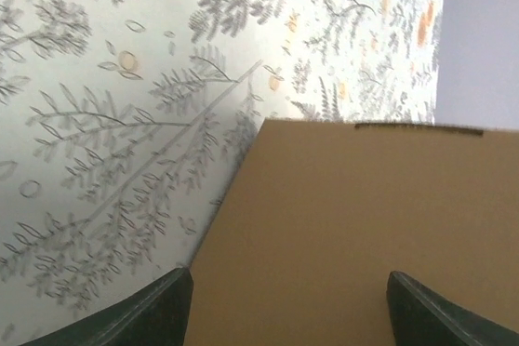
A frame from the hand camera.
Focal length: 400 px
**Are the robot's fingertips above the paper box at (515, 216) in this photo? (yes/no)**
no

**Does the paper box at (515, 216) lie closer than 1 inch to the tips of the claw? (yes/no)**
no

